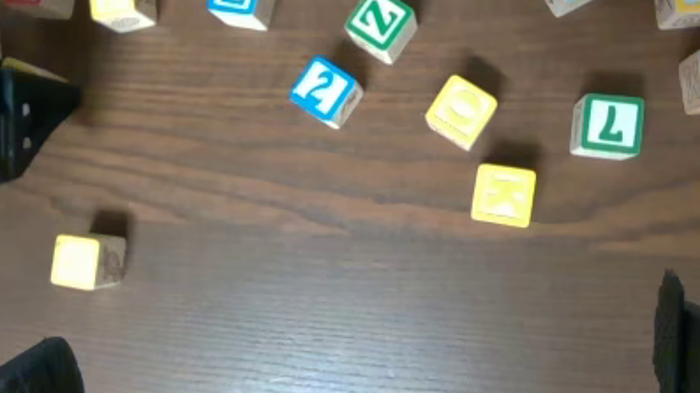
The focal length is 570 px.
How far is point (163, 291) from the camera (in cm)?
36.9
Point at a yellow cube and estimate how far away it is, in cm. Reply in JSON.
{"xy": [462, 110], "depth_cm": 31.4}
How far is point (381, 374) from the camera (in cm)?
33.8
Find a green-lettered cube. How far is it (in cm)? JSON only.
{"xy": [607, 131], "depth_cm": 29.9}
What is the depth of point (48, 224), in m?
0.390
